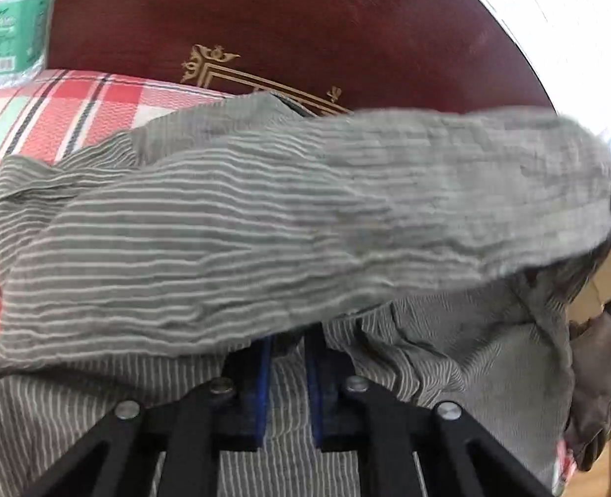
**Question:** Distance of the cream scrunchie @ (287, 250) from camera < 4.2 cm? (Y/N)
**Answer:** The camera can't see the cream scrunchie from here.

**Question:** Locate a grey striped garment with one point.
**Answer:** (274, 236)

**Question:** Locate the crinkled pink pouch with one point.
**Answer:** I'd need a view that shows the crinkled pink pouch, and this one doesn't.

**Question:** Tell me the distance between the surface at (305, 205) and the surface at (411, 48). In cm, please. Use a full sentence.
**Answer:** The vector from the surface at (305, 205) to the surface at (411, 48) has a length of 28.4 cm.

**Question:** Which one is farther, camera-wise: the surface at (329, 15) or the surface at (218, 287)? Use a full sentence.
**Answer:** Of the surface at (329, 15) and the surface at (218, 287), the camera is farther from the surface at (329, 15).

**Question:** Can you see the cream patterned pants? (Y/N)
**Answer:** N

